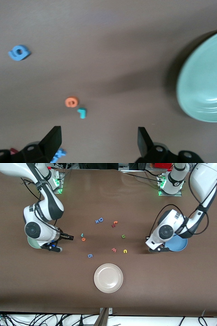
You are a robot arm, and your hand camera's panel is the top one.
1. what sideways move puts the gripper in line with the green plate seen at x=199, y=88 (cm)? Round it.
20 centimeters to the right
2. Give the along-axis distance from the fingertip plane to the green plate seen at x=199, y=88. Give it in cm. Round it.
11 centimeters
